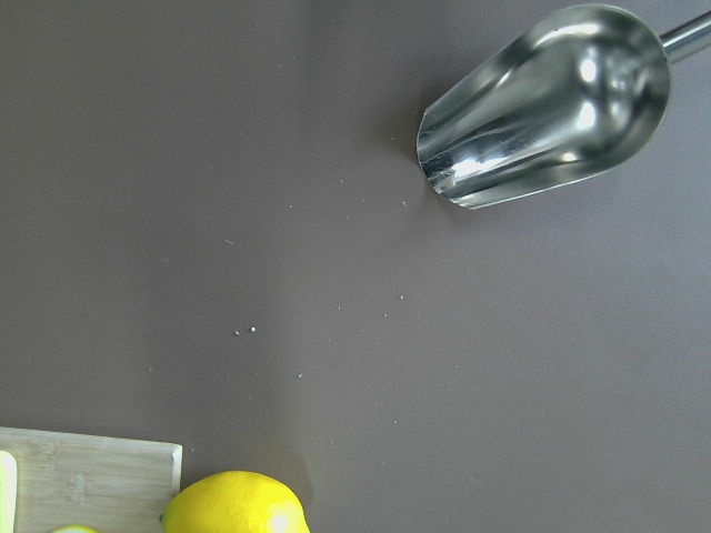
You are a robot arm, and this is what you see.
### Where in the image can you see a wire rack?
I'd need a view that shows the wire rack, and this one doesn't.

